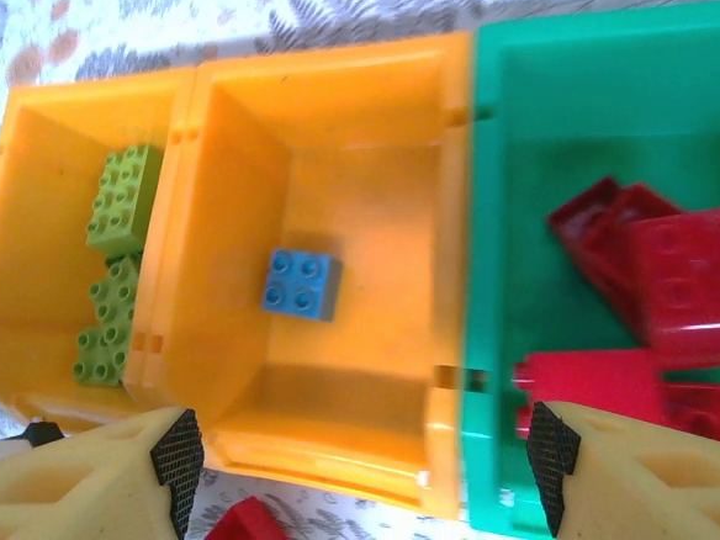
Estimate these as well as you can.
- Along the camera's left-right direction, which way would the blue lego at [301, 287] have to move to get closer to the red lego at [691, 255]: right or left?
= right
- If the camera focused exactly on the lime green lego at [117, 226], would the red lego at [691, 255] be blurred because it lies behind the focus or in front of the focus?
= in front of the focus
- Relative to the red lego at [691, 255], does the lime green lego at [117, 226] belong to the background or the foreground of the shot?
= the background
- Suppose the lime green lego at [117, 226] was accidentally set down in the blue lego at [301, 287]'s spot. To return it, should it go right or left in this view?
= left
